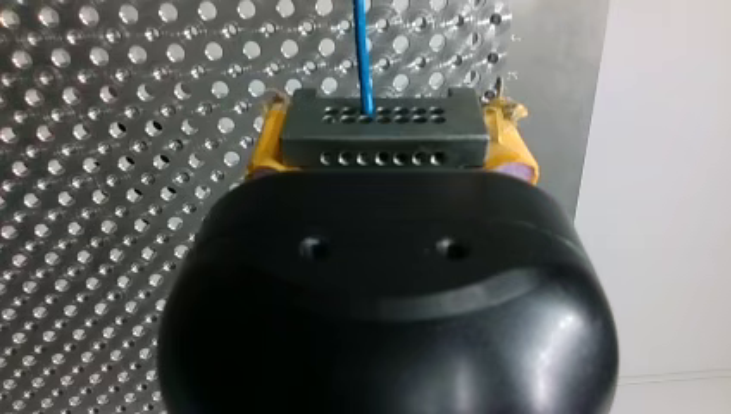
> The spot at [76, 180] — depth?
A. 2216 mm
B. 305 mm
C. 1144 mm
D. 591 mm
B. 305 mm
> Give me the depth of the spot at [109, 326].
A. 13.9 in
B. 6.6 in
A. 13.9 in
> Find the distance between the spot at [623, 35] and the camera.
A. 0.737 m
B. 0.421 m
A. 0.737 m
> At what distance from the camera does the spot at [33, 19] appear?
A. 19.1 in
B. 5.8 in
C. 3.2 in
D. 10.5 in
D. 10.5 in
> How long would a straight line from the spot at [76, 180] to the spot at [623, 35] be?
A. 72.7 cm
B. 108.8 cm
A. 72.7 cm
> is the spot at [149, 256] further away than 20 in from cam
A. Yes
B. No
B. No
